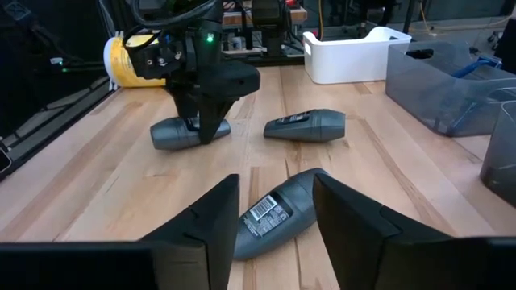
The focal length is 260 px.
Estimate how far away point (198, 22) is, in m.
0.285
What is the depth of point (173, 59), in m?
0.283
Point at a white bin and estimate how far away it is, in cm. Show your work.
Location: (348, 60)
Edges: (357, 39), (360, 81)
Apparent size = sqrt((360 - 357)^2 + (81 - 39)^2) = 42 px
True size ≈ 8.3 cm
Depth = focal length * true size / apparent size = 260 * 8.3 / 42 = 51.4 cm
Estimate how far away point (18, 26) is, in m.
0.620
